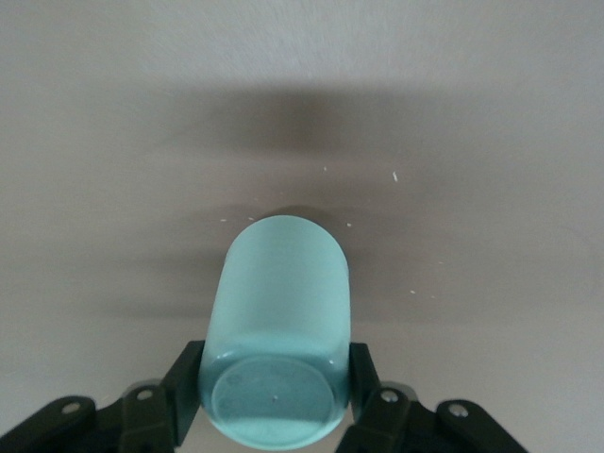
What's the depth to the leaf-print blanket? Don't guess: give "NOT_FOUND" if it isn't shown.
NOT_FOUND
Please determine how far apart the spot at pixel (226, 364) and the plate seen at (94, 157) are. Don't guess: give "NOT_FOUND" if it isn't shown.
NOT_FOUND
How long would a straight line from the spot at pixel (578, 96) to the spot at pixel (560, 247) be?
0.09 m
Based on this photo, what's the distance between the spot at pixel (212, 342) and the spot at pixel (398, 131)?
0.14 m
Locate the cup with one point. Don't guess: give "NOT_FOUND" if it isn't shown.
(280, 301)
